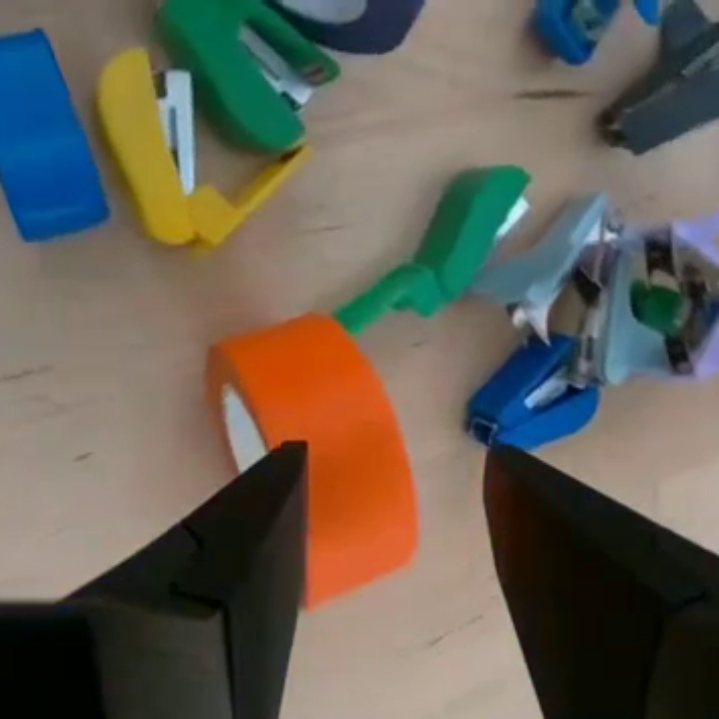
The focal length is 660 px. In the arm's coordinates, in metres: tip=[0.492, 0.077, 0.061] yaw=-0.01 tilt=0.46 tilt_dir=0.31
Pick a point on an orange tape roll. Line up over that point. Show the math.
Orange tape roll: at (293, 384)
Where the gripper would land: (359, 443)
Gap right in the picture: about -0.010 m
Gap up in the picture: about 0.010 m
Picture right, in the arm's axes = (cos(yaw), sin(yaw)) = (cos(-0.01), sin(-0.01)) = (1.000, -0.010)
Picture up, in the arm's axes = (-sin(yaw), cos(yaw)) = (0.010, 1.000)
Move = gap right * picture right + gap up * picture up = -0.010 * (1.000, -0.010) + 0.010 * (0.010, 1.000) = (-0.010, 0.010) m
New position = tip + move = (0.492, 0.077) + (-0.010, 0.010) = (0.482, 0.087) m
Distance to move = sqrt((-0.010)^2 + 0.010^2) = 0.014 m
Lined up already (within 0.02 m)? 0.014 < 0.02, so yes
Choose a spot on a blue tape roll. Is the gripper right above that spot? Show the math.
Blue tape roll: at (11, 77)
Where the gripper would land: (359, 443)
Gap right in the picture: about -0.055 m
Gap up in the picture: about 0.067 m
Picture right, in the arm's axes = (cos(yaw), sin(yaw)) = (cos(-0.01), sin(-0.01)) = (1.000, -0.010)
Picture up, in the arm's axes = (-sin(yaw), cos(yaw)) = (0.010, 1.000)
Move = gap right * picture right + gap up * picture up = -0.055 * (1.000, -0.010) + 0.067 * (0.010, 1.000) = (-0.054, 0.068) m
New position = tip + move = (0.492, 0.077) + (-0.054, 0.068) = (0.438, 0.145) m
Distance to move = sqrt((-0.054)^2 + 0.068^2) = 0.087 m
Lined up (within 0.02 m)? 0.087 >= 0.02, so no
